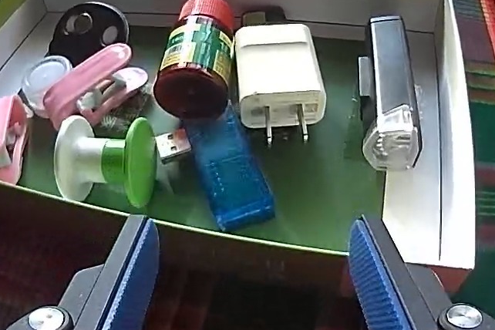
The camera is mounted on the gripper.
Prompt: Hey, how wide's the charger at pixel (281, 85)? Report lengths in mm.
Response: 32 mm

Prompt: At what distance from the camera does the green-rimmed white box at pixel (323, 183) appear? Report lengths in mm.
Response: 181 mm

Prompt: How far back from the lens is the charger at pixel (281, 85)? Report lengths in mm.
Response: 177 mm

